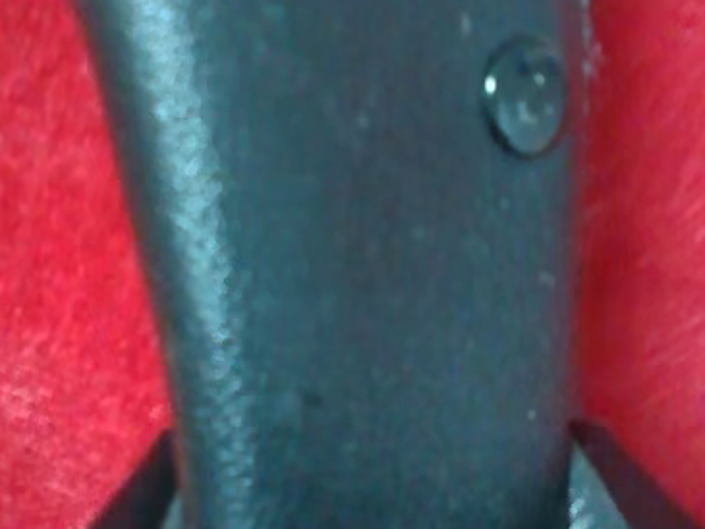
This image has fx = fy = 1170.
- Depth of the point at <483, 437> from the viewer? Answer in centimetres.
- 10.1 centimetres.
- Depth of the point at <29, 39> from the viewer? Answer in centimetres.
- 18.6 centimetres.
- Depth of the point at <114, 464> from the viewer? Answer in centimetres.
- 19.7 centimetres.
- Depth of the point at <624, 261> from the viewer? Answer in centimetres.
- 19.7 centimetres.
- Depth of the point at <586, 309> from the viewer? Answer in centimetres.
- 19.8 centimetres.
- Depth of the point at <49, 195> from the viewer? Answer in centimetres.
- 19.0 centimetres.
